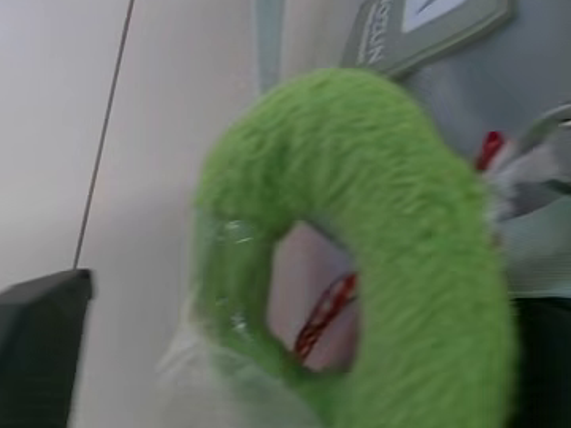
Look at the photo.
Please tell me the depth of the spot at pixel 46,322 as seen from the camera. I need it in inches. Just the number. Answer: 3.2
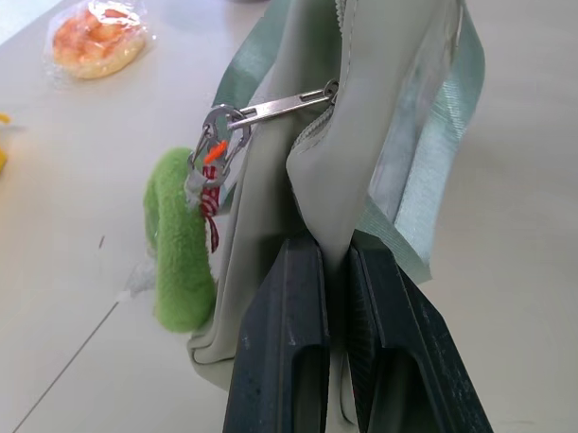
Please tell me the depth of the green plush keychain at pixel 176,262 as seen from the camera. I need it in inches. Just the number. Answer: 5.0
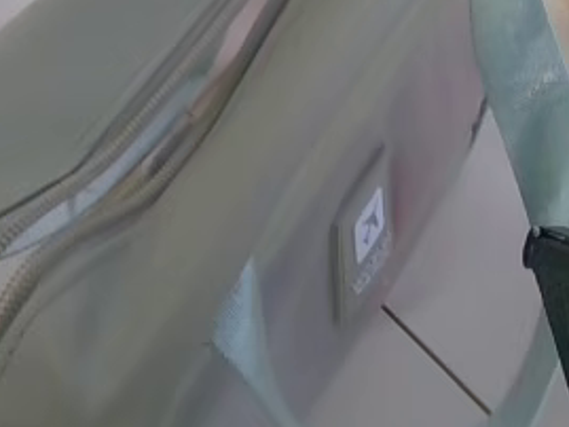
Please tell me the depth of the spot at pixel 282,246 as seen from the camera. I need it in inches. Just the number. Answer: 7.1
